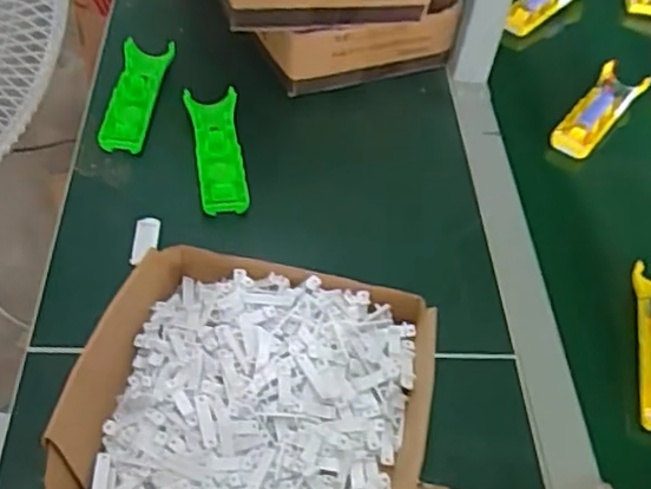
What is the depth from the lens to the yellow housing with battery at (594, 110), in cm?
82.3
